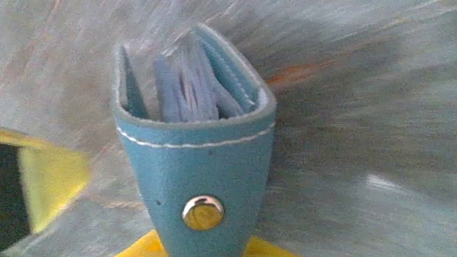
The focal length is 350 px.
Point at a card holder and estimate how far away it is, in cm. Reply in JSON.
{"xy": [201, 170], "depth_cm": 5.7}
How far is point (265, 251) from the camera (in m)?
0.079
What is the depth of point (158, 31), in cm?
14.3
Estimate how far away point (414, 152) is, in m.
0.099
